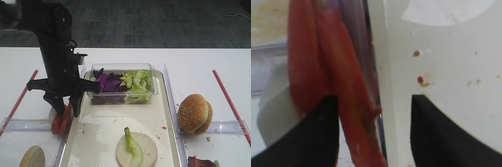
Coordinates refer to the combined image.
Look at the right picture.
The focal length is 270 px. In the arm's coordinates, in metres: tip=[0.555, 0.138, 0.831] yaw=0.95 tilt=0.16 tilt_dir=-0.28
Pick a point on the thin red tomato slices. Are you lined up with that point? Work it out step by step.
Thin red tomato slices: pixel (351, 93)
Spot straight below the gripper: (375, 114)
Offset right in the image ~ -0.010 m
Offset up in the image ~ 0.015 m
Image right, in the arm's axes = (cos(yaw), sin(yaw)) = (cos(0.95), sin(0.95)) = (0.582, 0.813)
Image up, in the arm's axes = (-sin(yaw), cos(yaw)) = (-0.813, 0.582)
Move = offset right * image right + offset up * image up = -0.010 * (0.582, 0.813) + 0.015 * (-0.813, 0.582) = (-0.018, 0.001) m
Target = tip + move = (0.555, 0.138) + (-0.018, 0.001) = (0.537, 0.139) m
Length of the move = sqrt((-0.018)**2 + 0.001**2) = 0.018 m
Lined up (within 0.02 m)? 0.018 < 0.02, so yes
